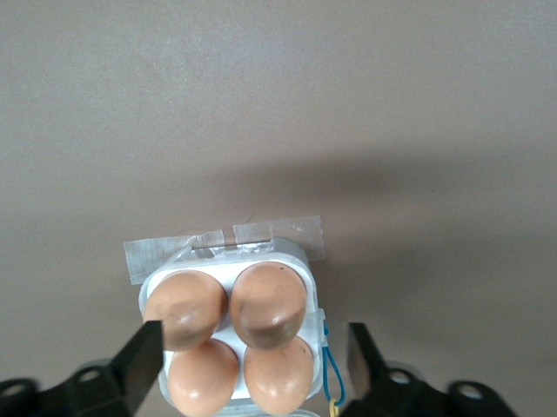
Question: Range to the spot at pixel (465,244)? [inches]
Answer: I'd say 9 inches.

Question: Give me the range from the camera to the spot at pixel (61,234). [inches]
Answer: Somewhere near 9 inches.

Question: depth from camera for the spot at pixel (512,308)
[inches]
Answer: Maybe 9 inches.

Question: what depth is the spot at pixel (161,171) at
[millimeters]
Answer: The spot at pixel (161,171) sits about 213 millimeters away.

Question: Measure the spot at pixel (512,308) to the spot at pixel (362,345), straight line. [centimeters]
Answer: About 17 centimeters apart.

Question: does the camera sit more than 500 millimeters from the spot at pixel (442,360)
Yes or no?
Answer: no

